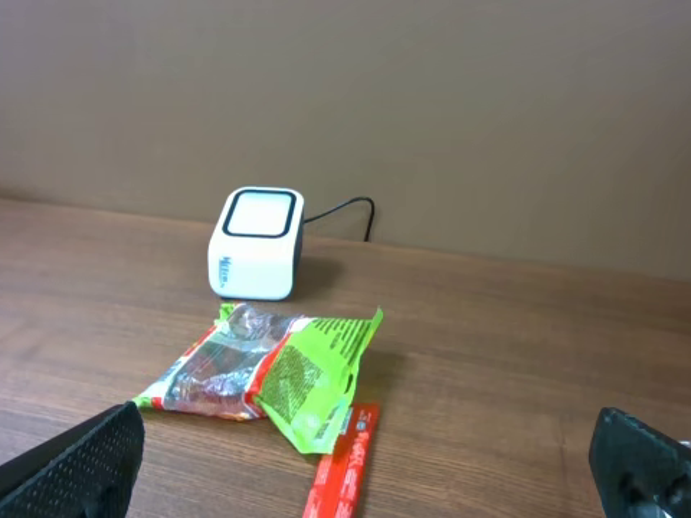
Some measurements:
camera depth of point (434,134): 22.0 in
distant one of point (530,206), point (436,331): point (530,206)
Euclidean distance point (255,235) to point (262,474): 9.9 in
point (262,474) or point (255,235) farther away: point (255,235)
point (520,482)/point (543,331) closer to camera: point (520,482)
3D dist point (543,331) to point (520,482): 7.5 in
